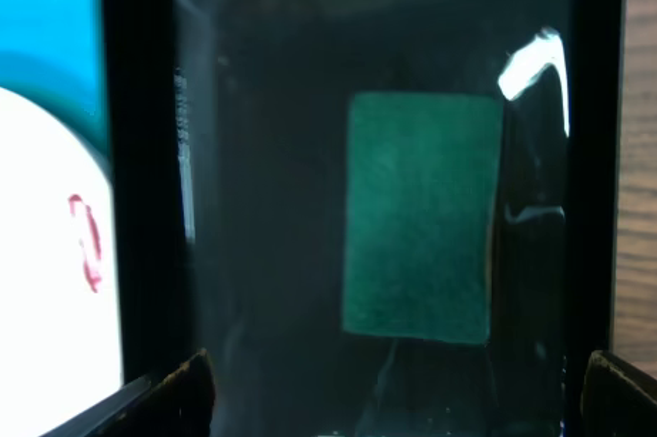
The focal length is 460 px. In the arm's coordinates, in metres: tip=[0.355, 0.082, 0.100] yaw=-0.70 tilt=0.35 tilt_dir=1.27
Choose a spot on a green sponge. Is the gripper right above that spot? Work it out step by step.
Green sponge: at (423, 145)
Going straight down, the gripper lands at: (427, 278)
Error right in the picture: about -0.002 m
Error up in the picture: about 0.048 m
Picture right, in the arm's axes = (cos(yaw), sin(yaw)) = (cos(-0.70), sin(-0.70)) = (0.765, -0.644)
Picture up, in the arm's axes = (-sin(yaw), cos(yaw)) = (0.644, 0.765)
Move = error right * picture right + error up * picture up = -0.002 * (0.765, -0.644) + 0.048 * (0.644, 0.765) = (0.029, 0.038) m
Goal = tip + move = (0.355, 0.082) + (0.029, 0.038) = (0.384, 0.120) m
Length of the move = sqrt(0.029^2 + 0.038^2) = 0.048 m
Lined up (within 0.02 m)? 0.048 >= 0.02, so no
